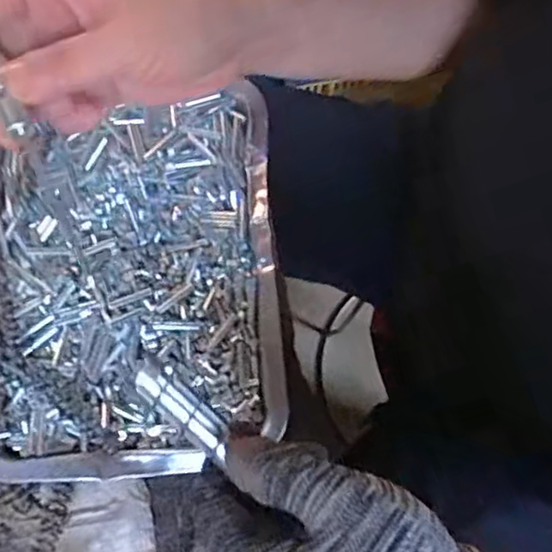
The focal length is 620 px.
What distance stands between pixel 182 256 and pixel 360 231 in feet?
1.040

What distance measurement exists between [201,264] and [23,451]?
0.149 metres

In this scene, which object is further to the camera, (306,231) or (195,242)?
(306,231)

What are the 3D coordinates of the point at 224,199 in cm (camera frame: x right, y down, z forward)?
(-3.3, -4.8, 39.1)

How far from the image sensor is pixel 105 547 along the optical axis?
34.8 cm

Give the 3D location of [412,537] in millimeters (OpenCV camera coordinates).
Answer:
(53, 101, 236)

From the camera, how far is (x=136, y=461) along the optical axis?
1.108ft

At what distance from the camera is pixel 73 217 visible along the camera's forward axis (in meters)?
0.387

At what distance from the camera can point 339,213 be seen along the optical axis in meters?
0.662

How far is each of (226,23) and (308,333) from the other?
2.409 feet

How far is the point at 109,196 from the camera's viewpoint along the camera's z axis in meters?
0.393

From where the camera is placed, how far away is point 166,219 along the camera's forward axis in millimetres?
393

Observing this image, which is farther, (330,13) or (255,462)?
(330,13)

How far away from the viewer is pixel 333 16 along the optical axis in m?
0.349

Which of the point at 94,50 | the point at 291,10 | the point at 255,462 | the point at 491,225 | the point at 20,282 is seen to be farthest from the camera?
the point at 491,225

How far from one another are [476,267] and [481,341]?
0.077 meters

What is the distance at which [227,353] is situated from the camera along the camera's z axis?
368 millimetres

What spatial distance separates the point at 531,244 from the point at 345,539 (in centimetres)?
49.1

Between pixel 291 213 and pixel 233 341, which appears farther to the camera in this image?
pixel 291 213

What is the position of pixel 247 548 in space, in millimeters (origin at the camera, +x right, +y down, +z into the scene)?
(-12, 109, 244)

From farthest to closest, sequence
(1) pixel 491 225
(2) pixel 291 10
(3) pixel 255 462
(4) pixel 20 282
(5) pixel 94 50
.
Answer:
(1) pixel 491 225
(4) pixel 20 282
(2) pixel 291 10
(5) pixel 94 50
(3) pixel 255 462

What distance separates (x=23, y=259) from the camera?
0.367m

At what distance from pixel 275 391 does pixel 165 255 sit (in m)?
0.112
